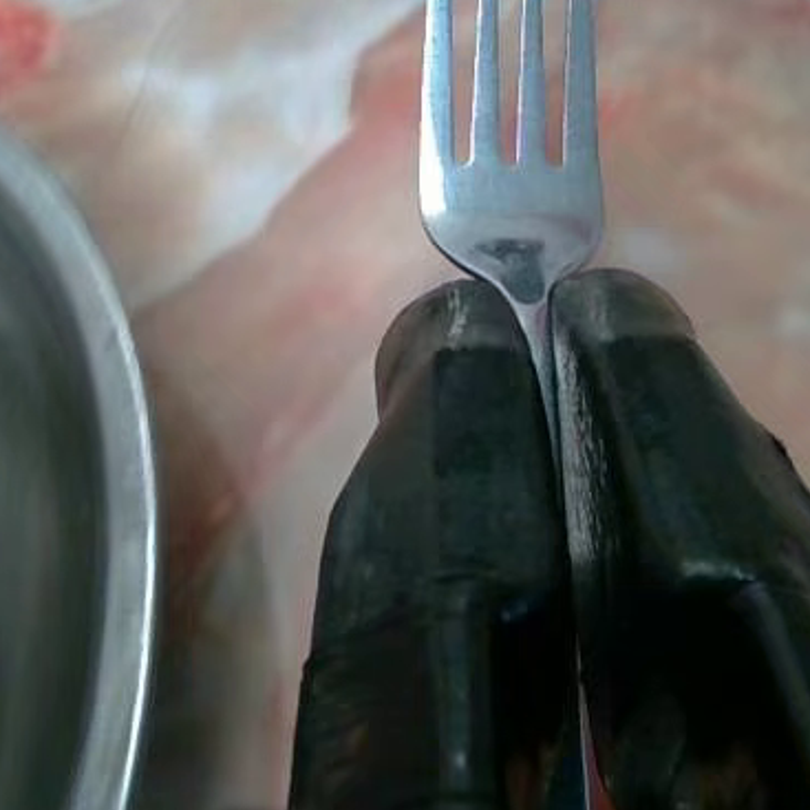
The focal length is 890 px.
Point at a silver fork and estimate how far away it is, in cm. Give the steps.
Position in the image: (519, 226)
Edges: (420, 177), (599, 177)
Size in pixels = 599 - 420 = 179 px
True size ~ 2.7 cm
Distance from the camera = focal length * true size / size in pixels = 890 * 2.7 / 179 = 13.4 cm
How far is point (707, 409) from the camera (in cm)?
6.8
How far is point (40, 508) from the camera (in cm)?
12.2
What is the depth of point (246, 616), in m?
0.11
